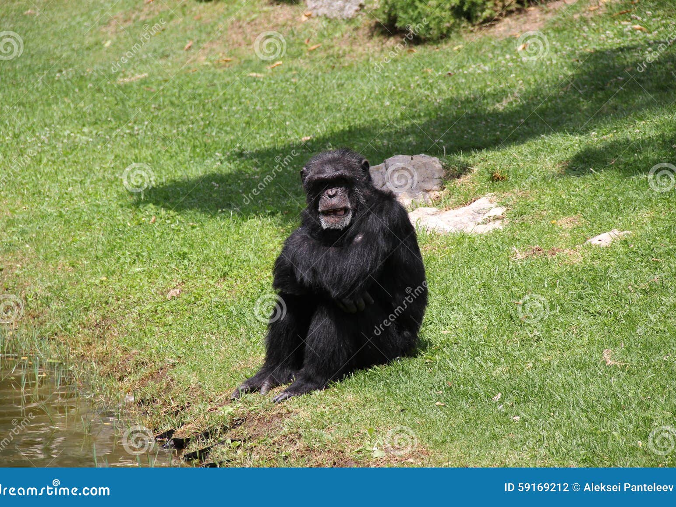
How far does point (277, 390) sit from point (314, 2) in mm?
27658

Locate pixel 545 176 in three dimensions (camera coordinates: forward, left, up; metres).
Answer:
(20.30, -2.91, 1.08)

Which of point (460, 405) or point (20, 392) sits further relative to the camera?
point (20, 392)

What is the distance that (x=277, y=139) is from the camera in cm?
2773

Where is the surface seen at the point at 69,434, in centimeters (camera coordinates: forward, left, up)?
(1325, 246, -166)

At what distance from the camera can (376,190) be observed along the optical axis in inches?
504

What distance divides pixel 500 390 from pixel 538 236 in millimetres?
5794

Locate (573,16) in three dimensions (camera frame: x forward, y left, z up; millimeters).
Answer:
(32226, -5241, 5271)

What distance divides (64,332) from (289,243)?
545cm

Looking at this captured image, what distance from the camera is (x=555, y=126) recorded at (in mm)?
23677

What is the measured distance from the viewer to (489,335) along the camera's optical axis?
1377 cm

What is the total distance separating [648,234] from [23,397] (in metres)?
6.86

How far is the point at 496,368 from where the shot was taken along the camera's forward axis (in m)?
12.5

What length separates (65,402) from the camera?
14.7 m

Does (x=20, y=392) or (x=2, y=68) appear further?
(x=2, y=68)

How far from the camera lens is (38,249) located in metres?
21.0

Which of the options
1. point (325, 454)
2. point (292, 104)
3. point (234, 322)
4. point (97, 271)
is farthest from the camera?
point (292, 104)

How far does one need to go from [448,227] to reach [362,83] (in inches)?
510

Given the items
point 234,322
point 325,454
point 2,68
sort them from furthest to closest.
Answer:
point 2,68
point 234,322
point 325,454

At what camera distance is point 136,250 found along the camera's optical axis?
66.6ft

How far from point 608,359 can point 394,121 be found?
1604 cm

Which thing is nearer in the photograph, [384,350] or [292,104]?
[384,350]

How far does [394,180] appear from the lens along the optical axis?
21111 mm
